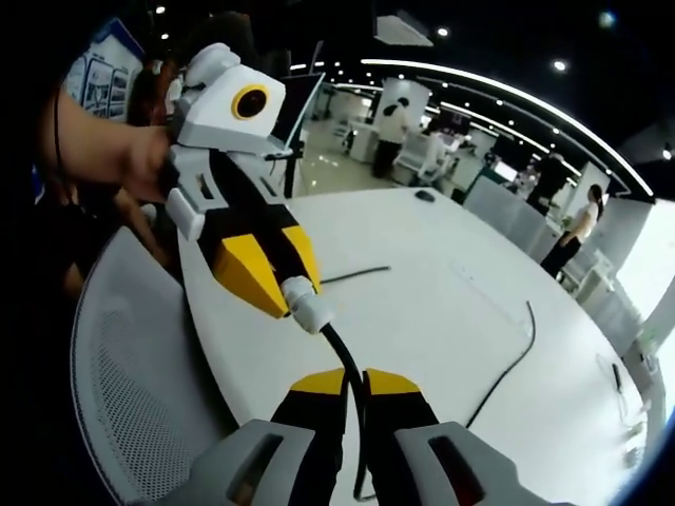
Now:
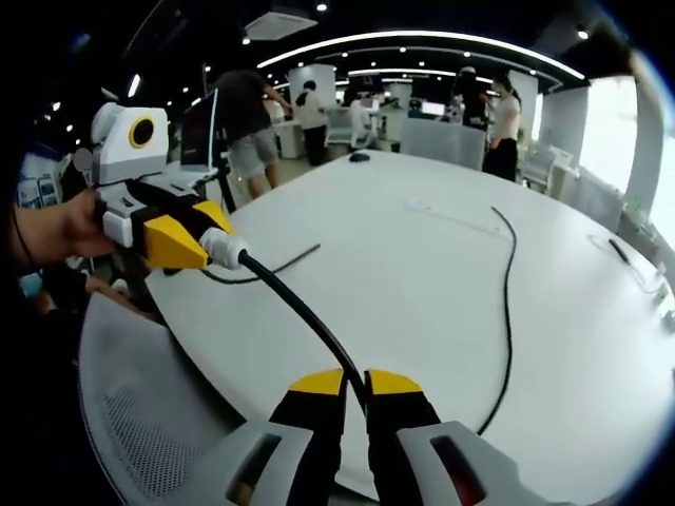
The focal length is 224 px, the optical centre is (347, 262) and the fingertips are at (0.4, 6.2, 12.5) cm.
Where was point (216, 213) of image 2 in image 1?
[305, 250]
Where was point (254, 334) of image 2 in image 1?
[273, 341]
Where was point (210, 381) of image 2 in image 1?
[212, 371]
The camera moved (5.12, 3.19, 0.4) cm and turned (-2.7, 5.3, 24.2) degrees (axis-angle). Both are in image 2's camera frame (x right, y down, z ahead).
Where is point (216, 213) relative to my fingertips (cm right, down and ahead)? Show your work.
Match in image 1: (305, 250)
Lens distortion: too large to triangulate
Depth by eye ~ 13.2 cm
Right of the camera ~ -9.0 cm
Down from the camera ~ -3.4 cm
From the fingertips = (right, down, depth) - fingertips = (-9.0, -3.4, 13.2) - (0.4, 6.2, 12.5) = (-9.4, -9.6, 0.7) cm
Between the fingers? no
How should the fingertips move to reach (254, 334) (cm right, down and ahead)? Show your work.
Match in image 1: (273, 341)
Lens distortion: too large to triangulate
Depth by eye ~ 29.5 cm
Right of the camera ~ -13.6 cm
Down from the camera ~ 10.6 cm
From the fingertips = (right, down, depth) - fingertips = (-13.6, 10.6, 29.5) - (0.4, 6.2, 12.5) = (-14.0, 4.4, 17.0) cm
Between the fingers? no
